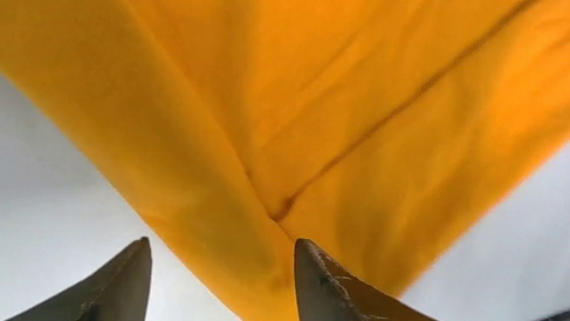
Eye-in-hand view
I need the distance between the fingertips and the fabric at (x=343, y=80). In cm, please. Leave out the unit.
9.5

